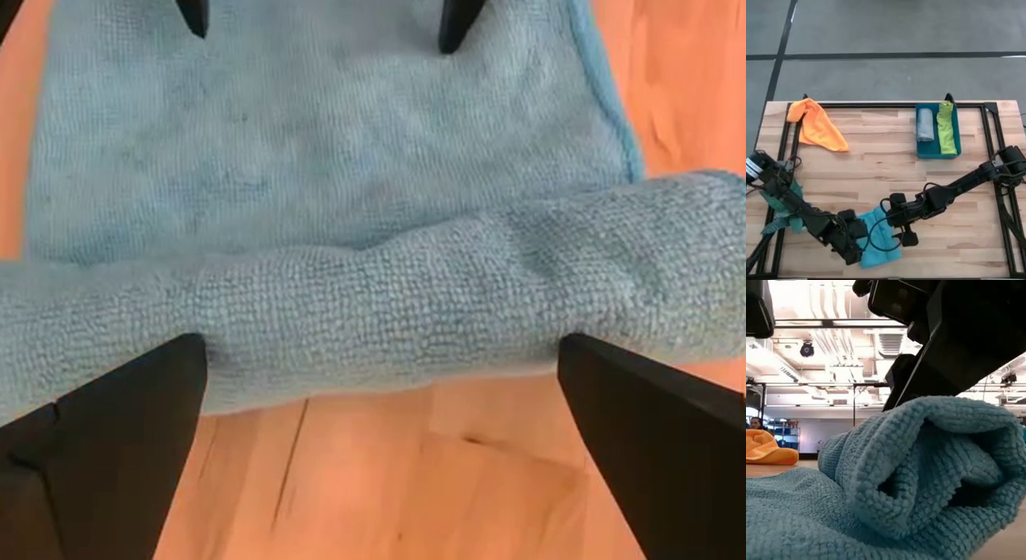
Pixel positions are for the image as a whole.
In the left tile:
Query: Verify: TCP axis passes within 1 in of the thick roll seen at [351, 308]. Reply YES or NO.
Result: YES
